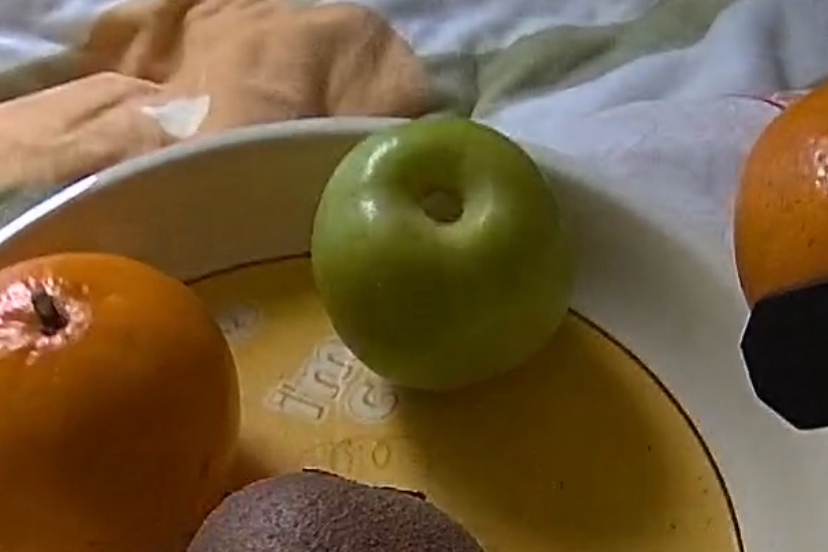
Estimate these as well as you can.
> Imagine a barrier running down the left edge of the frame. Which would be nearer to it sideways, the green apple near <440, 248> or the small orange mandarin near <76, 408>?
(A) the green apple
(B) the small orange mandarin
(B) the small orange mandarin
> As the camera sees it, on which side, right or left, is the small orange mandarin near <76, 408> free to be touched without a sideways swipe also catching the green apple near <440, 248>?
(A) left
(B) right
(A) left
> Cropping away the upper part of the picture bit by bit, which of the green apple near <440, 248> or the small orange mandarin near <76, 408> is the last to remain?
(A) the green apple
(B) the small orange mandarin
(B) the small orange mandarin
